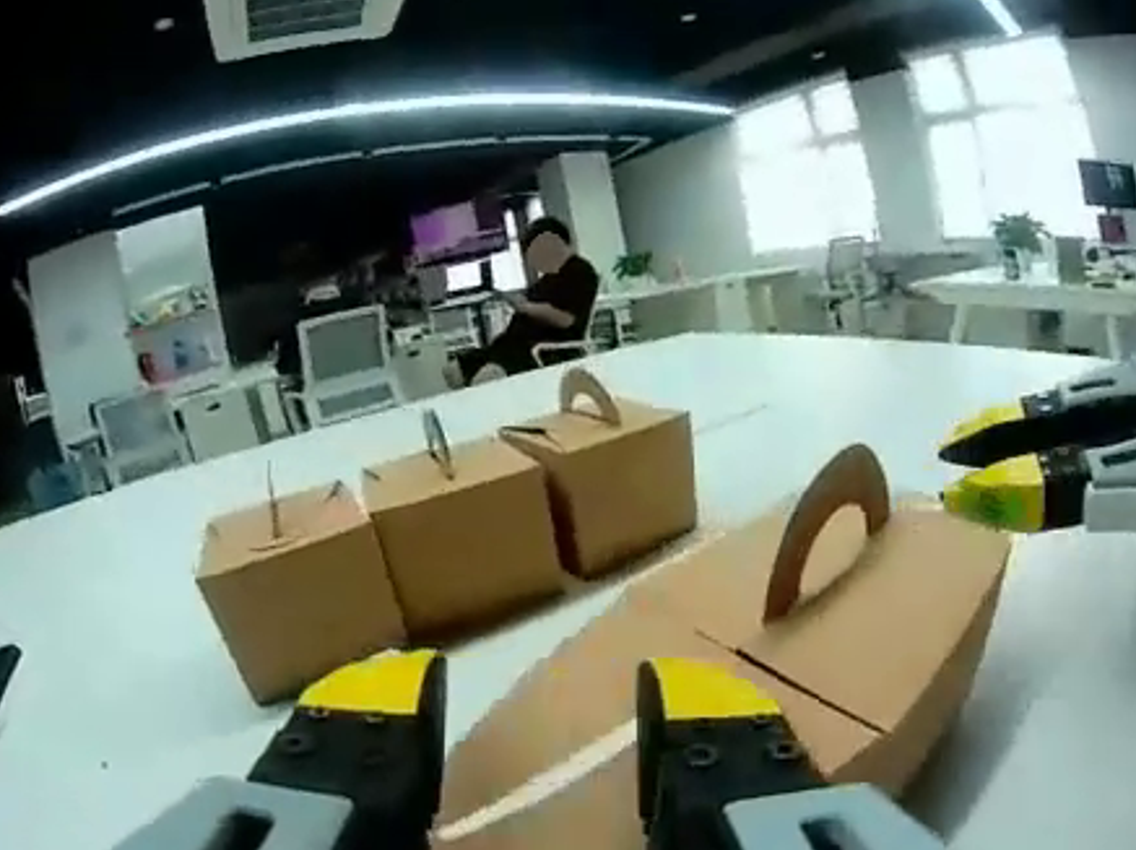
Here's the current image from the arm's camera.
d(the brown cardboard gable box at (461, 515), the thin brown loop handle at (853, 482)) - 8 inches
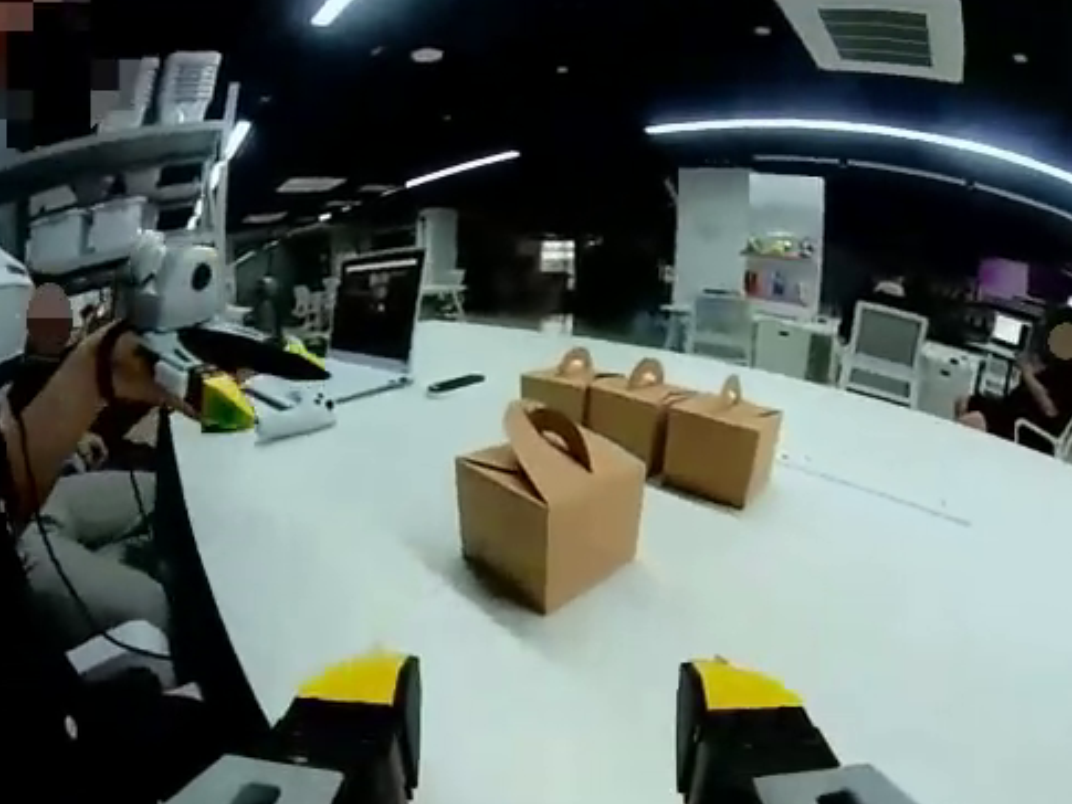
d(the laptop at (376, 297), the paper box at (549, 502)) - 31 inches
